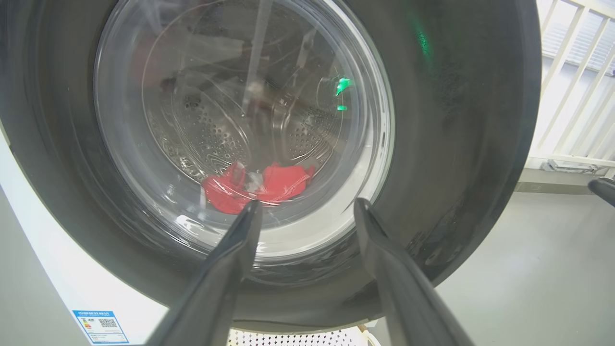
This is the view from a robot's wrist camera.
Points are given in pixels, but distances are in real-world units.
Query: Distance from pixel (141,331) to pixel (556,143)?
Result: Roughly 201.3 cm in a straight line.
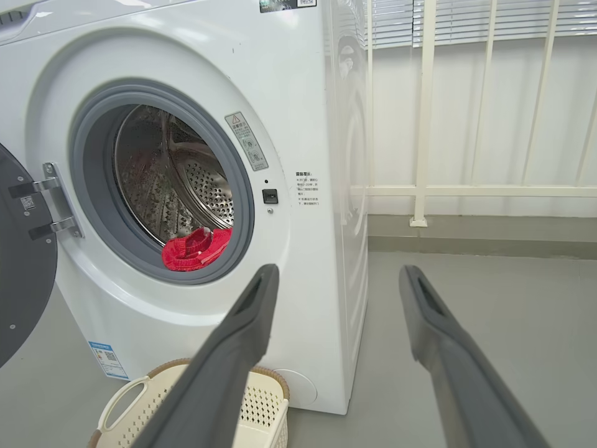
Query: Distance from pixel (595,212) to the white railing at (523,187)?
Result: Roughly 41.7 cm in a straight line.
